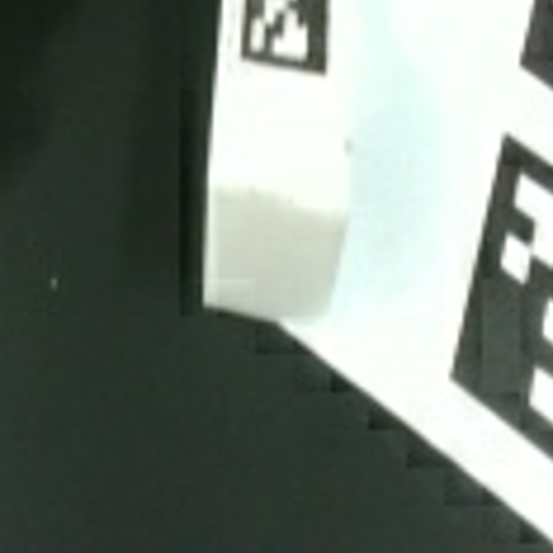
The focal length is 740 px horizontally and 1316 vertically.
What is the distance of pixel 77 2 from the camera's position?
0.208 meters

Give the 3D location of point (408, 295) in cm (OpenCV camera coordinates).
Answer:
(3.3, 0.3, 19.2)

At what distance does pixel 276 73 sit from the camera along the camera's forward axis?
0.170 meters

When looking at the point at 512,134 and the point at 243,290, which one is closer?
the point at 243,290

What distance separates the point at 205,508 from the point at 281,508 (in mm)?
17

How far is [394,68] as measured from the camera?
21.4cm

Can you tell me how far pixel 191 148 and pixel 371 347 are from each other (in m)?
0.055

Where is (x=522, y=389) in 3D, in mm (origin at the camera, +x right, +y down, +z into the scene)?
(59, 16, 189)

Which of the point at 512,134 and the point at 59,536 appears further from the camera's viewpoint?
the point at 512,134

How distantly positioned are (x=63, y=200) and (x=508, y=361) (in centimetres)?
11.3

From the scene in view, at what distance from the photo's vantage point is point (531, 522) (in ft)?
0.586

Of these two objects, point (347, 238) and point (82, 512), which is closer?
point (82, 512)

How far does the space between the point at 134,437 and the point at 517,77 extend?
12.1 cm

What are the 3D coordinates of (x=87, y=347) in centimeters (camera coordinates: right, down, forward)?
(-4.6, 1.0, 17.7)

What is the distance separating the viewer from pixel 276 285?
17.9 centimetres

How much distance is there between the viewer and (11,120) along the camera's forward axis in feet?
0.635

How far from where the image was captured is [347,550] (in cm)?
17.1

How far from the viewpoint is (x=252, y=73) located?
169 mm

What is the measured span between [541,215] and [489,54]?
31 mm

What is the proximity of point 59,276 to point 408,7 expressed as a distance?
109 millimetres

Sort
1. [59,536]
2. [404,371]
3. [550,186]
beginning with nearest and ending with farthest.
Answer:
[59,536], [404,371], [550,186]

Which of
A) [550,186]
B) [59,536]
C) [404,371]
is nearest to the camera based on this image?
[59,536]

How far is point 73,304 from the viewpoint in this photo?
0.590 ft
